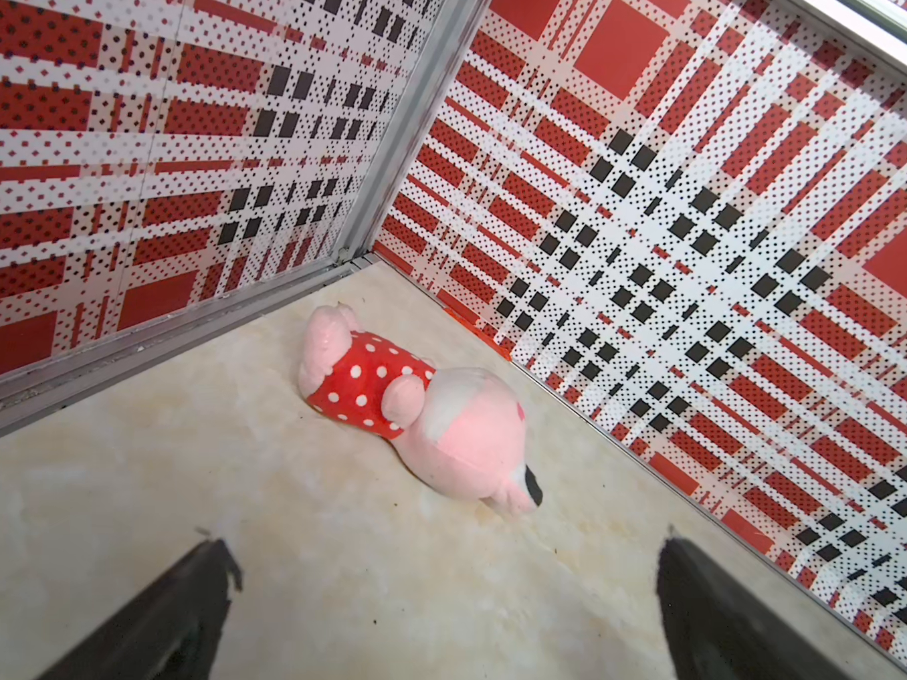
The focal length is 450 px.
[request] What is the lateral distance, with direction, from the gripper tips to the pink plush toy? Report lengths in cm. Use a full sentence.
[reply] The side-to-side move that centers the gripper on the pink plush toy is 0.8 centimeters to the right.
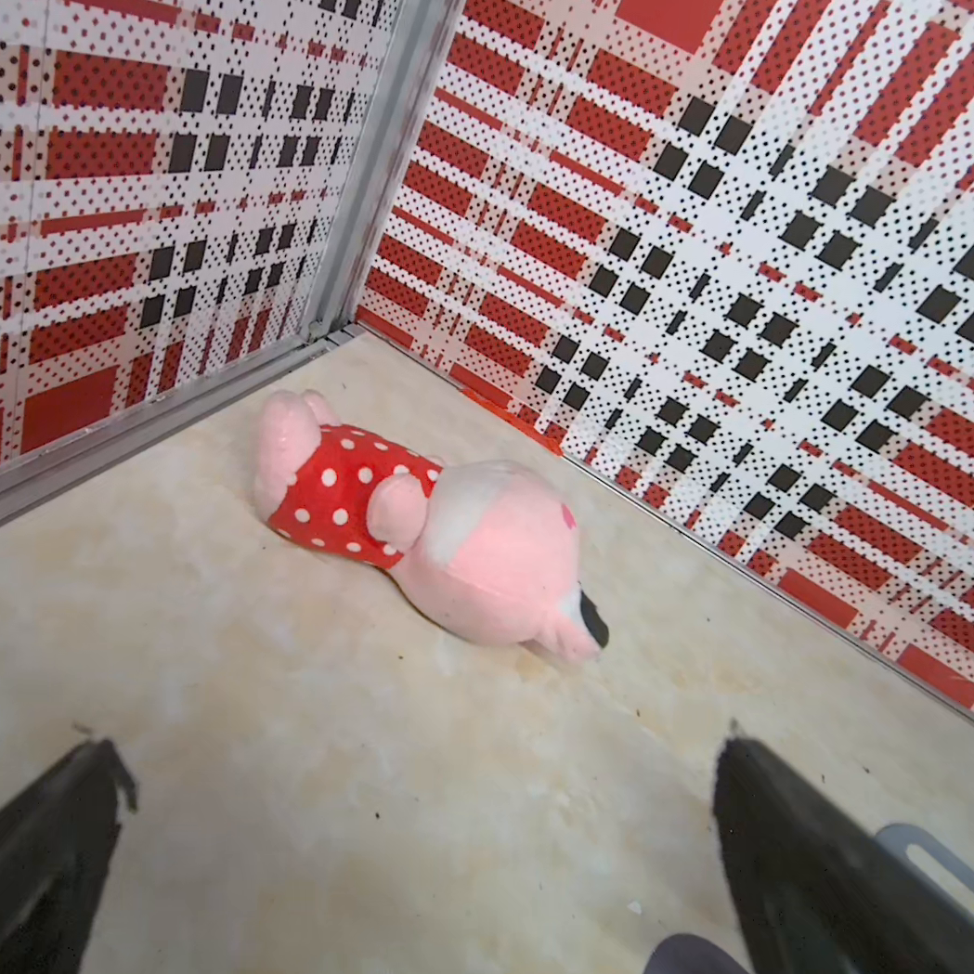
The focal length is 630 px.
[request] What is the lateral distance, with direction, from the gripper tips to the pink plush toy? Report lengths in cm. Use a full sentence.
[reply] The side-to-side move that centers the gripper on the pink plush toy is 2.9 centimeters to the right.
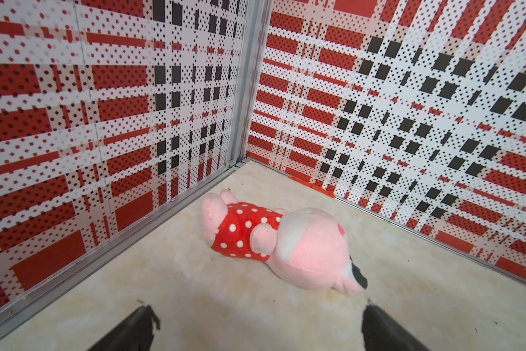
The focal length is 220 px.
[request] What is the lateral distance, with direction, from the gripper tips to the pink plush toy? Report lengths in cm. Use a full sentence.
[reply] The side-to-side move that centers the gripper on the pink plush toy is 4.5 centimeters to the right.
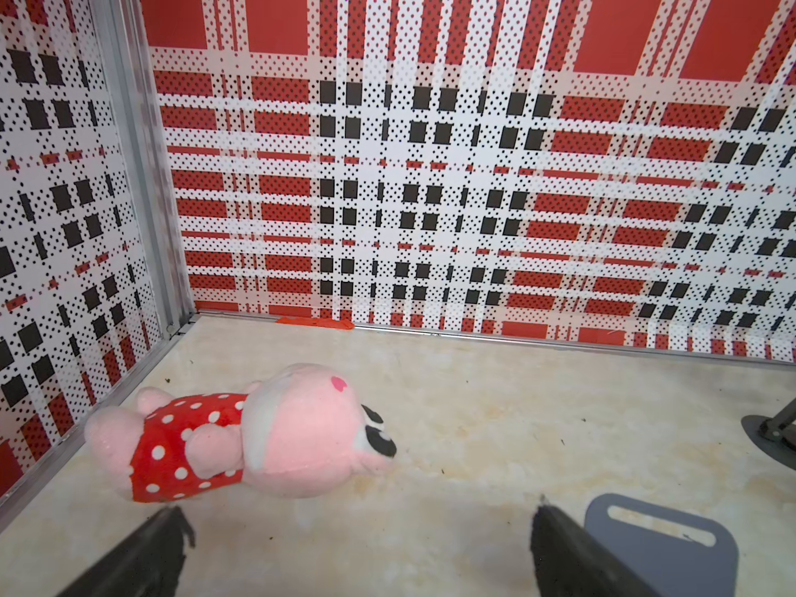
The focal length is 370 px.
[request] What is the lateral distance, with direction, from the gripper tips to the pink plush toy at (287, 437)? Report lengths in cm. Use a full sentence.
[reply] The side-to-side move that centers the gripper on the pink plush toy is 4.3 centimeters to the left.
